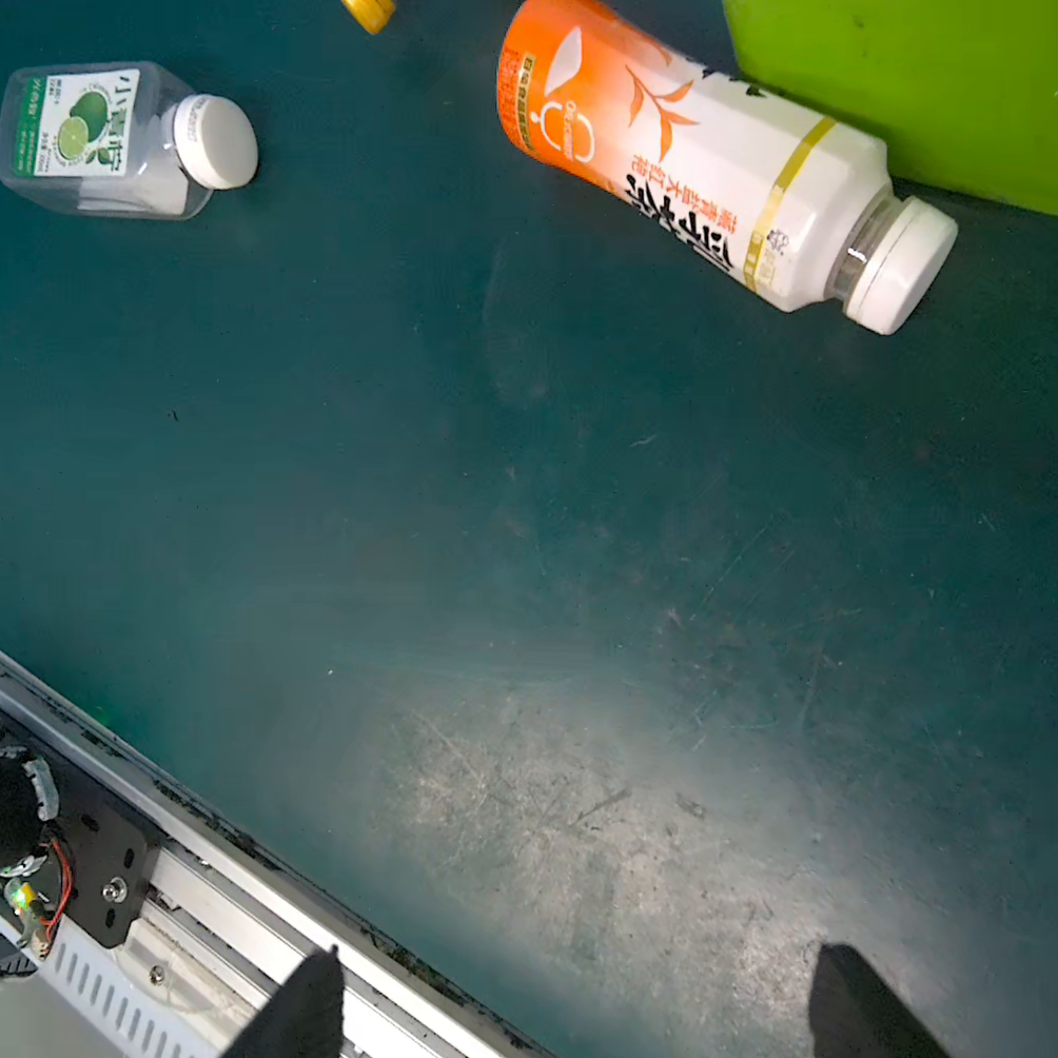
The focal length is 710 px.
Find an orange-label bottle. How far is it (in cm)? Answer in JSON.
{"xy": [759, 181], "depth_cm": 24.6}
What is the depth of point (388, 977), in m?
0.352
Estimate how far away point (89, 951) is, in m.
0.418
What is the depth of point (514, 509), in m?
0.336
